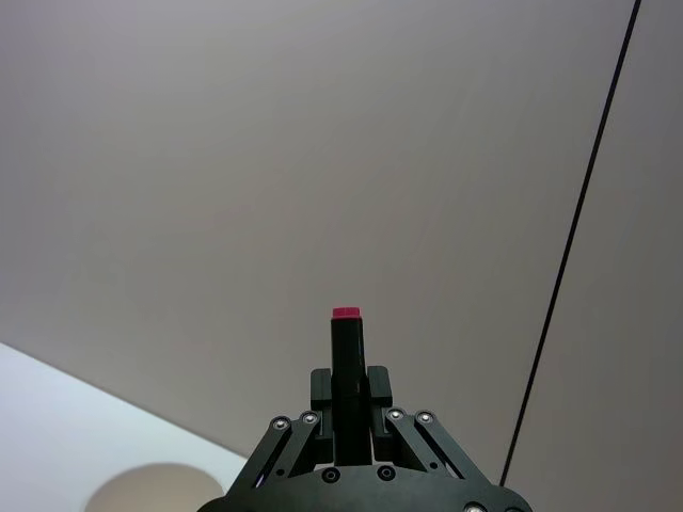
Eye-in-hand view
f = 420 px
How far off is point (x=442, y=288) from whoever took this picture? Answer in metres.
About 0.39 metres

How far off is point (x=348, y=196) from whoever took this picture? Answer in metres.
About 0.42 metres

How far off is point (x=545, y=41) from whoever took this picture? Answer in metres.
About 0.34 metres

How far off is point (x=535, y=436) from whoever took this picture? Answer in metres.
About 0.37 metres

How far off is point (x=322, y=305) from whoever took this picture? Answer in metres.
About 0.44 metres

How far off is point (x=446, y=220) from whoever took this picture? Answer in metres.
About 0.39 metres

